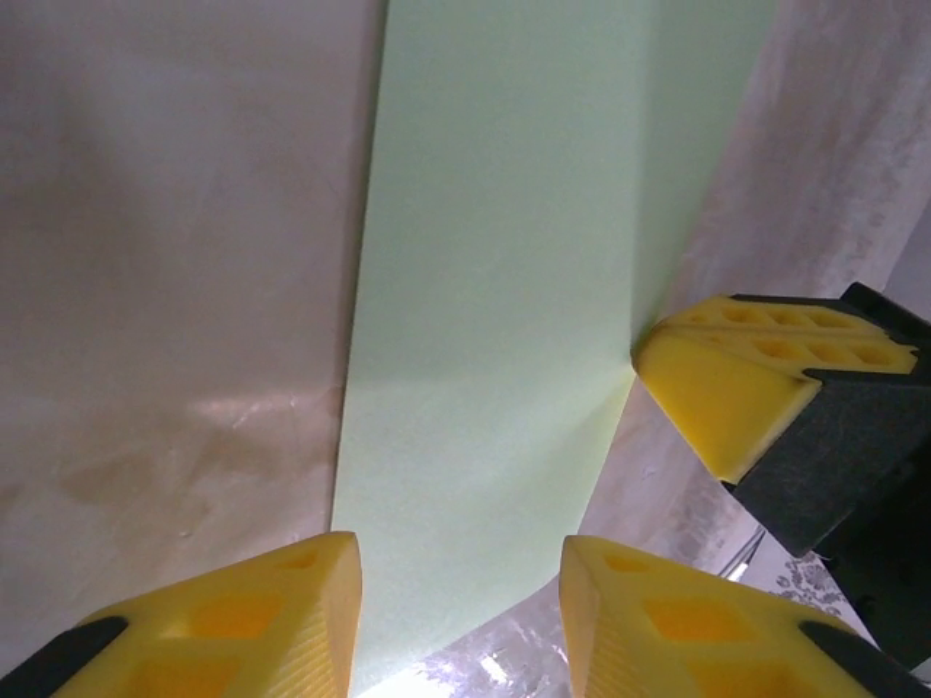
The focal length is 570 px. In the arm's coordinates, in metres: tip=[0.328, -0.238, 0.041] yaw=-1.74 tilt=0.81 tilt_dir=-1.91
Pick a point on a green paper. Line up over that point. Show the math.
Green paper: at (550, 131)
Where the gripper would land: (363, 482)
Gap right in the image ≈ 0.047 m
Gap up in the image ≈ 0.057 m
Image right, in the arm's axes = (cos(yaw), sin(yaw)) = (cos(-1.74), sin(-1.74)) = (-0.168, -0.986)
Image up, in the arm's axes = (-sin(yaw), cos(yaw)) = (0.986, -0.168)
Move = gap right · image right + gap up · image up = 0.047 · (-0.168, -0.986) + 0.057 · (0.986, -0.168) = (0.048, -0.056) m
Goal = tip + move = (0.328, -0.238) + (0.048, -0.056) = (0.376, -0.294) m
Distance to move = √(0.048² + (-0.056)²) = 0.074 m
Lined up to begin with (within 0.02 m)? 0.074 ≥ 0.02, so no
